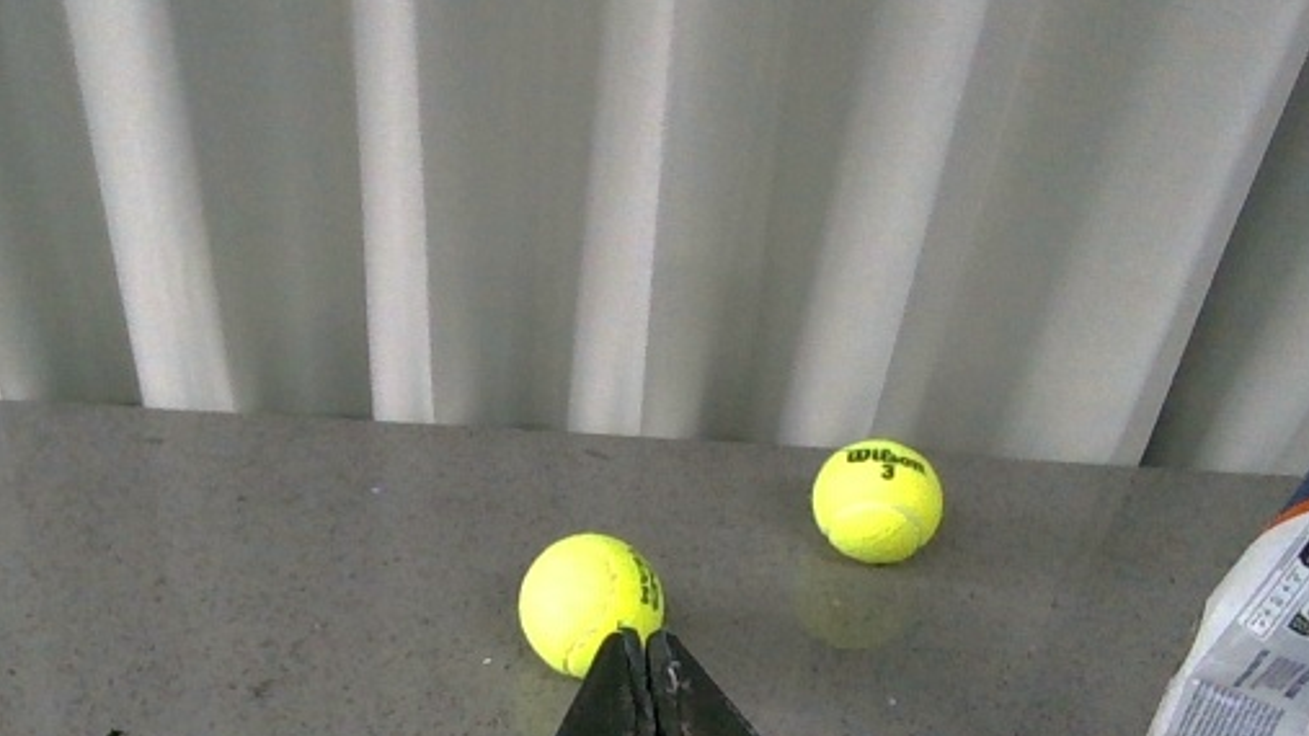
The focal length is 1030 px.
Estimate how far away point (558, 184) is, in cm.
61.6
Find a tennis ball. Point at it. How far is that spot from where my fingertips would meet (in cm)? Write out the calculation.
Where the fingertips would meet: pixel (620, 674), depth ≈ 10.2 cm
Tennis ball: pixel (587, 590), depth ≈ 46.0 cm
Forward = object depth − fingertip depth = 46.0 − 10.2 = 35.8 cm
Right of the fingertips ≈ 1.7 cm
Down from the fingertips ≈ 3.8 cm
Distance = √(forward² + right² + down²) = √(35.8² + 1.7² + 3.8²) = 36.0 cm
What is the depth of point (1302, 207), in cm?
60.5
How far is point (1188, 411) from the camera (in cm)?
68.5
